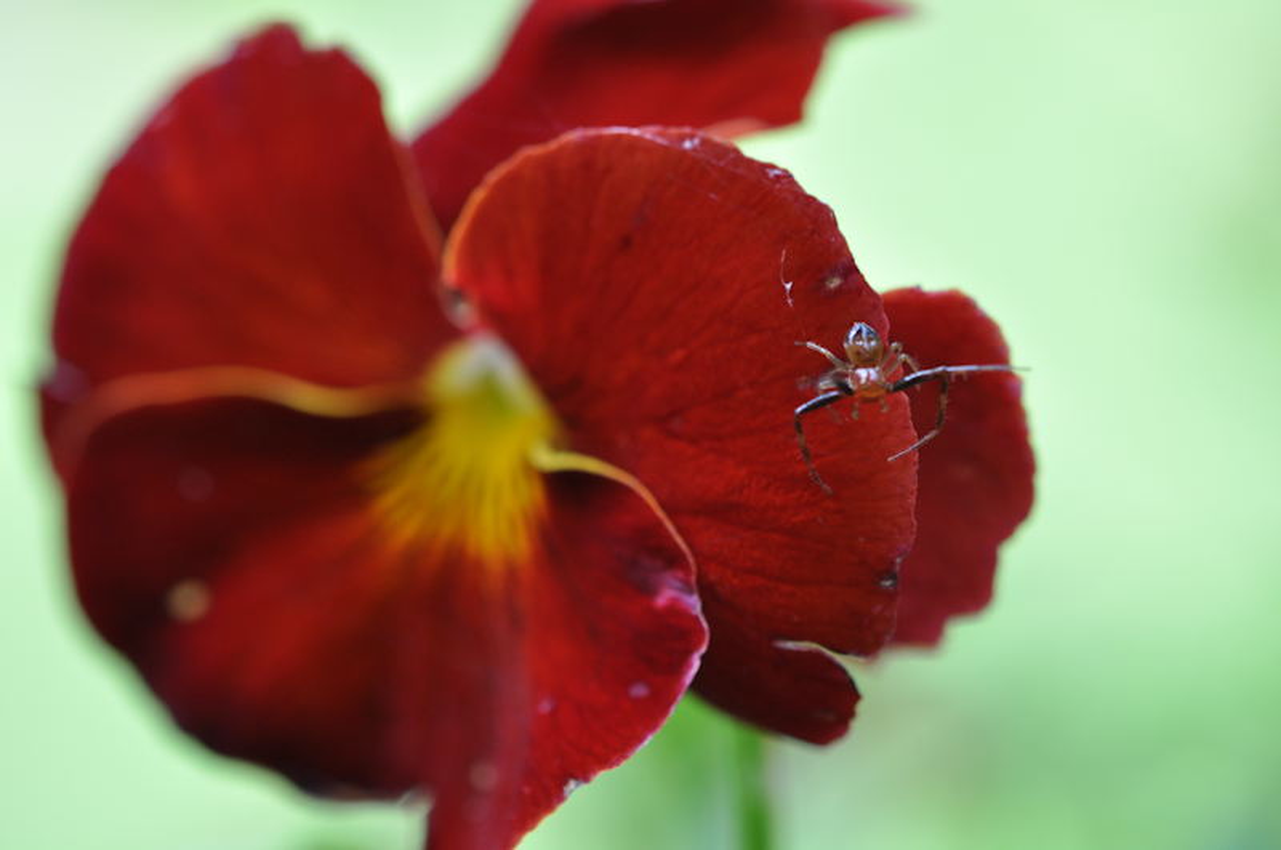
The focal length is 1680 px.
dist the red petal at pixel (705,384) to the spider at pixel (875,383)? 0.5 inches
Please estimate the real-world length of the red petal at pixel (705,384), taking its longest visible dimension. 1.3 inches
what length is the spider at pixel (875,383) 0.4 inches
